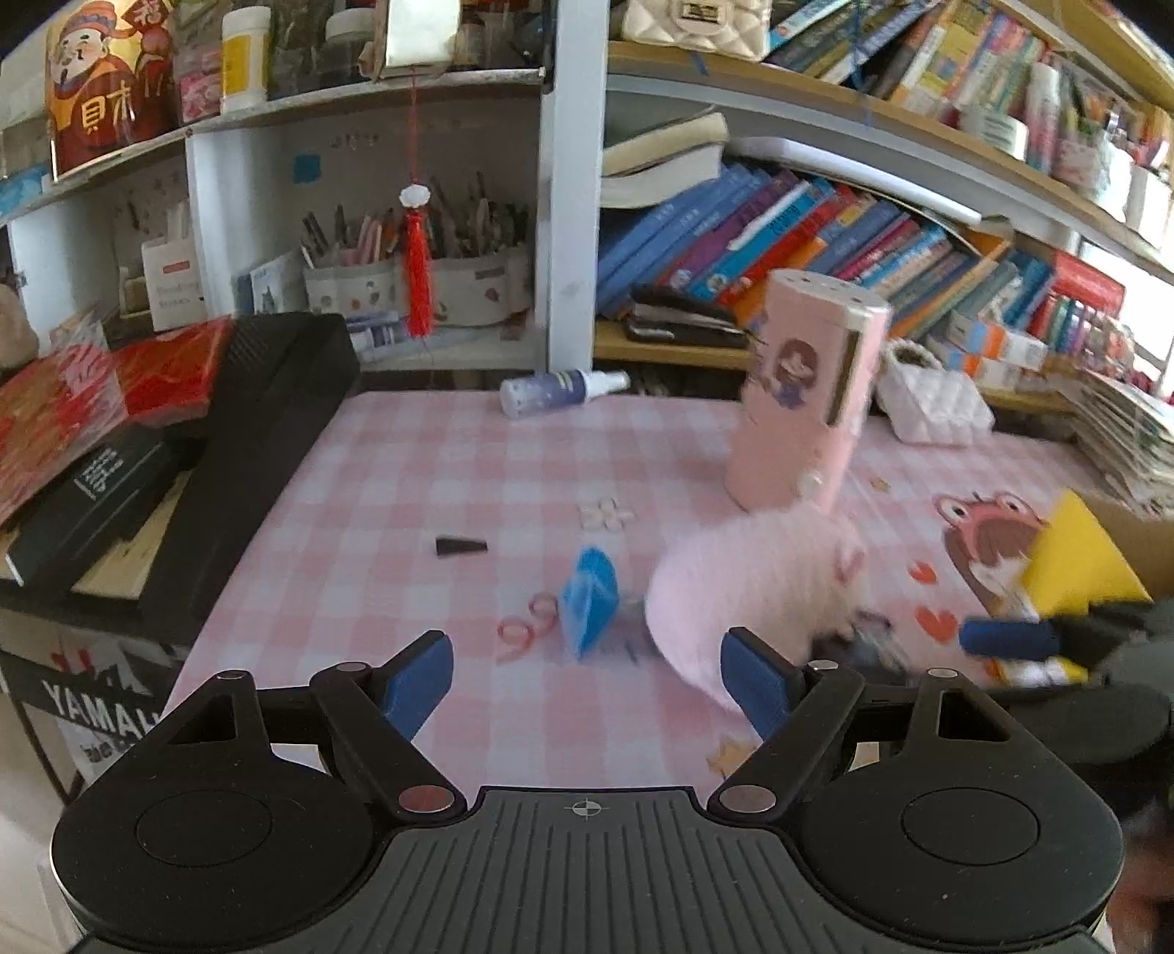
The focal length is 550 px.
To bring the camera into contact with one of the spray bottle located at (x=560, y=388) or the plush pig, which needs more travel?
(A) the spray bottle
(B) the plush pig
Answer:
A
If the plush pig slides left in the image, does the sideways gap between it and the black cone get smaller?
(A) no
(B) yes
Answer:
B
If the lens is focused on the spray bottle located at (x=560, y=388), should I tell the photographer to turn the focus farther or nearer to sharpen the plush pig?
(A) nearer
(B) farther
Answer:
A
From the camera's view, to catch the black cone before it topples sideways into the plush pig, put the support on its left or right side?
(A) right
(B) left
Answer:
A
Discarding the one that sits higher in the picture, which of the plush pig or the spray bottle located at (x=560, y=388) is kept?
(A) the plush pig
(B) the spray bottle
Answer:
A
